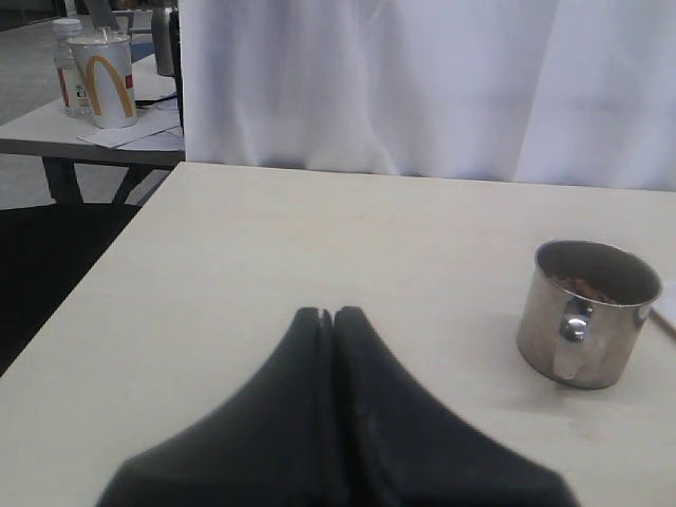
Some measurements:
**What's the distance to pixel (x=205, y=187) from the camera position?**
Around 0.645 m.

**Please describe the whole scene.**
A shiny metal mug with some brown contents sits on the right side of a pale tabletop, and the dark fingers of a gripper reach in from the bottom. A white curtain hangs behind the table. At the upper left, another table holds a paper cup with a yellow logo, a clear plastic bottle, a metal container and some papers.

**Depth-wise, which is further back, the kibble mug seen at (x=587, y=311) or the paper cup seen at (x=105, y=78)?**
The paper cup.

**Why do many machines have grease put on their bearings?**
Grease reduces friction and wear, so the parts turn smoothly and last longer.

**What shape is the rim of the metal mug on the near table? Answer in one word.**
Round

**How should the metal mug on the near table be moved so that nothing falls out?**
Grip it firmly by its sides and keep it upright, moving it slowly so the contents stay inside.

